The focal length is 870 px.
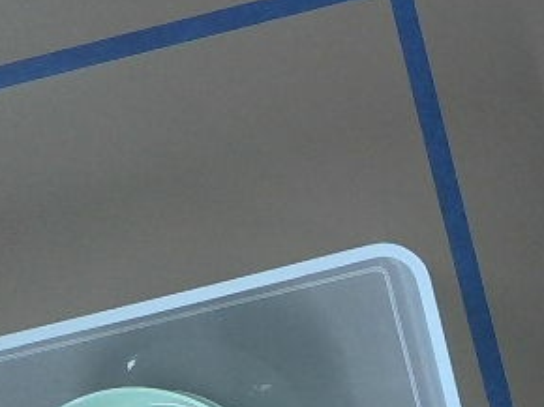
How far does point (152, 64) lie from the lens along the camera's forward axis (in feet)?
1.246

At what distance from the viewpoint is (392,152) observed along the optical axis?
367 millimetres

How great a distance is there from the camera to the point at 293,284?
0.371m

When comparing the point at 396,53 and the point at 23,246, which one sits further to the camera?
the point at 23,246

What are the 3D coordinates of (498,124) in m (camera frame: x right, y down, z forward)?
(0.095, -0.033, 0.361)

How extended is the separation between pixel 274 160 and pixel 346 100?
0.040 m

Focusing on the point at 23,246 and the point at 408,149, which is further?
the point at 23,246

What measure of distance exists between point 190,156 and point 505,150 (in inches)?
5.28

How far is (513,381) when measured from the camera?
1.189 ft

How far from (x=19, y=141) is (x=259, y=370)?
5.64 inches

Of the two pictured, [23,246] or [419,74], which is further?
[23,246]

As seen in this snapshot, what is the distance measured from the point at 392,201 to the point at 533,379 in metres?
0.095

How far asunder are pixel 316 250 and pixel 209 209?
49 millimetres

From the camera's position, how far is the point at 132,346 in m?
0.383

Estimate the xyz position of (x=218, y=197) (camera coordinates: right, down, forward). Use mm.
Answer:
(-23, -2, 377)

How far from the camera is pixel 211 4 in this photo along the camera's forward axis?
0.376 metres

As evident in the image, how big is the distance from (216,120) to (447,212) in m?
0.106

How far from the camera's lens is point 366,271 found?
368 mm

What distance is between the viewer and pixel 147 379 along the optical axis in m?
0.382

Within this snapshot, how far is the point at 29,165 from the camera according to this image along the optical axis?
15.28 inches

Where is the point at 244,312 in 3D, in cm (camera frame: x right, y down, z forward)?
(-1.1, 4.6, 37.6)
